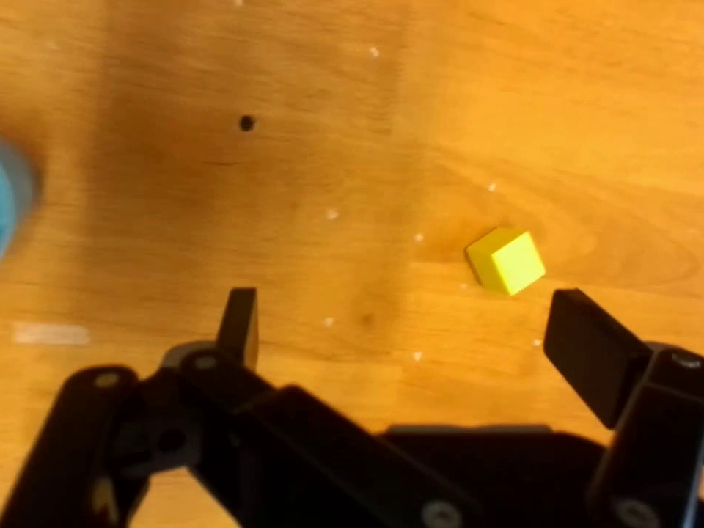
0.2 m: is the spot at (227, 325) farther than that from the camera? Reply YES or NO.
Answer: NO
What's the 3D distance the yellow block at (507, 260) to the spot at (571, 253), in meters?
Answer: ~0.070 m
